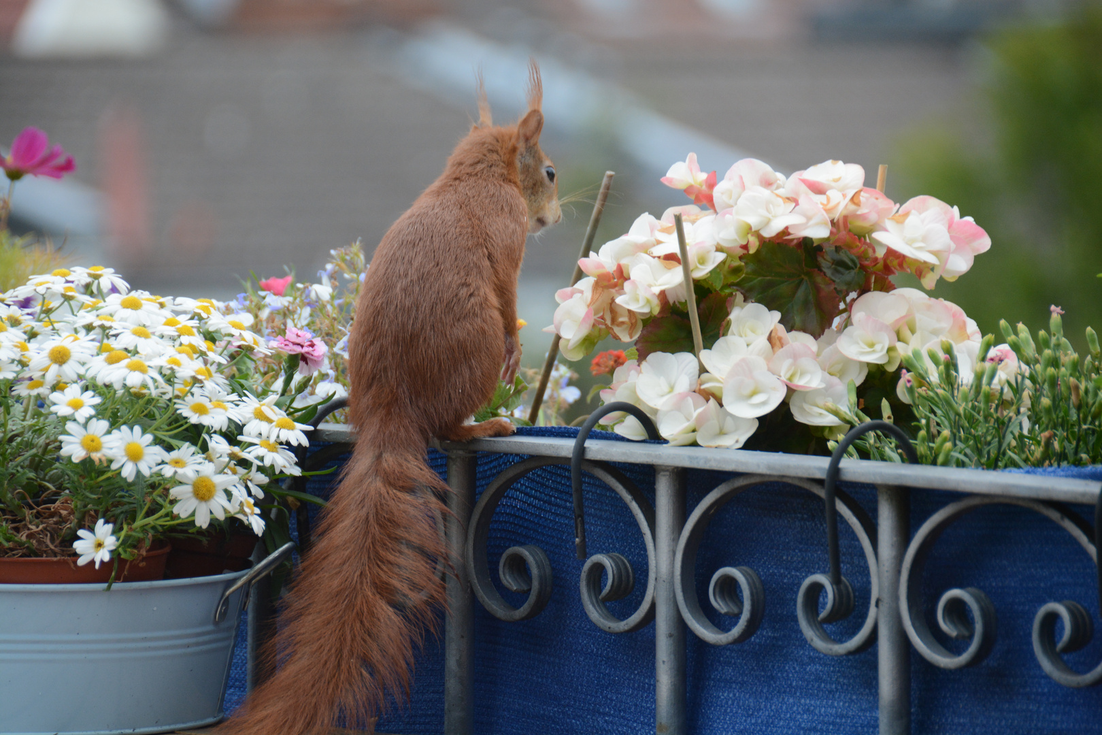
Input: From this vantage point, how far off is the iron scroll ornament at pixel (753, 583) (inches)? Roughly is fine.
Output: About 39 in
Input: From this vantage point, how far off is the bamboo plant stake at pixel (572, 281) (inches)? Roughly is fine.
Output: About 48 in
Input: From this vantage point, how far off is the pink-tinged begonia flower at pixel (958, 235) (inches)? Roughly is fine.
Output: About 43 in
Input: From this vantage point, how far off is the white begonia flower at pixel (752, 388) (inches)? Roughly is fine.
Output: About 40 in
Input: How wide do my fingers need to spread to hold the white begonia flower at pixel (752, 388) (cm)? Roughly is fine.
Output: About 4 cm
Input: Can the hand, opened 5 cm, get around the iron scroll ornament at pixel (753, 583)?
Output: No
